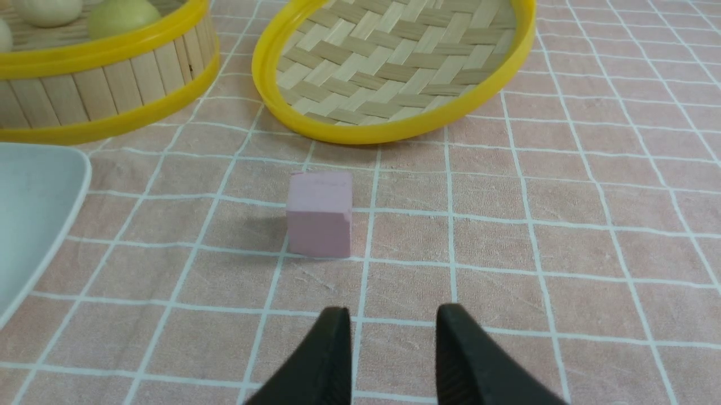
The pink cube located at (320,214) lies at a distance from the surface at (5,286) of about 16.3 centimetres.
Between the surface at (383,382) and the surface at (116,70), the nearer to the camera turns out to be the surface at (383,382).
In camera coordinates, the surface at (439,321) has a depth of 10.8 centimetres.
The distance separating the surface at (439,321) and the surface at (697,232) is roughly 26.8 centimetres.
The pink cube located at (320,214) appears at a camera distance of 26.2 centimetres.
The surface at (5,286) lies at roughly 25.9 centimetres from the camera.
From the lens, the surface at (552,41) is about 49.7 centimetres away.
